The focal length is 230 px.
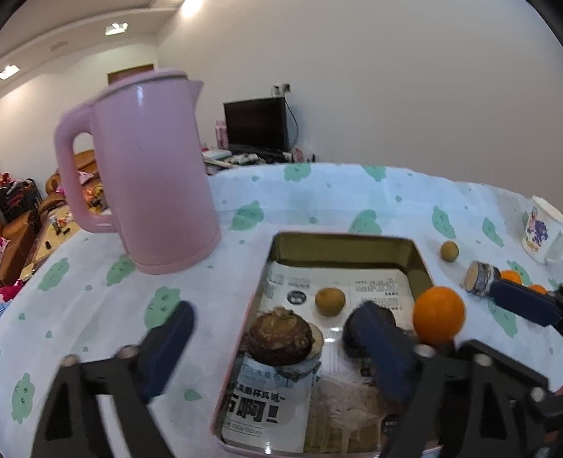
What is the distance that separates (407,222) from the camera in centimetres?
32.2

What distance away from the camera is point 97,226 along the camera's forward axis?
220mm

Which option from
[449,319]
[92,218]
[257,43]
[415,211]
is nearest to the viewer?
[449,319]

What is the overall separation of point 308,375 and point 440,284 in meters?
0.183

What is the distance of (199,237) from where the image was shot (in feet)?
0.866

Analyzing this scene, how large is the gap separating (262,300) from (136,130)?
0.206 meters

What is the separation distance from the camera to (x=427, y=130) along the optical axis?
1024 mm

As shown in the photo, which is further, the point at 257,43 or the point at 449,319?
the point at 257,43

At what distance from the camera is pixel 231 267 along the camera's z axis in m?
0.259

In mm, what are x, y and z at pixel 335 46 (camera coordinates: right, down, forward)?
(358, -1202, 1139)

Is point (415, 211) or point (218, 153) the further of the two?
point (218, 153)

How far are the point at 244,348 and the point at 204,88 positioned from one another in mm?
2872

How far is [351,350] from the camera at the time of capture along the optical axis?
0.153m

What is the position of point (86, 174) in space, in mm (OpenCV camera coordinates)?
(-2683, -801, 2294)

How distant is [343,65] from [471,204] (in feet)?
4.342

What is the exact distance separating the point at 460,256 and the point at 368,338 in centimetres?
27.5

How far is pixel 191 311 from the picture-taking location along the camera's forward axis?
0.334ft

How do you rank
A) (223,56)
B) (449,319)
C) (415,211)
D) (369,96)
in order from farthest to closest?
(223,56) → (369,96) → (415,211) → (449,319)

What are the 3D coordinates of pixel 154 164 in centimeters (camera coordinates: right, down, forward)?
(-12.7, -6.7, 20.2)

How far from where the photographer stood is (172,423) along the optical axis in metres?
0.106

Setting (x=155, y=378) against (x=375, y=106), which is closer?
(x=155, y=378)

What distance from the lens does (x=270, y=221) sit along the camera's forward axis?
34.0 cm

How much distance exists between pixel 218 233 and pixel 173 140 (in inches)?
5.49
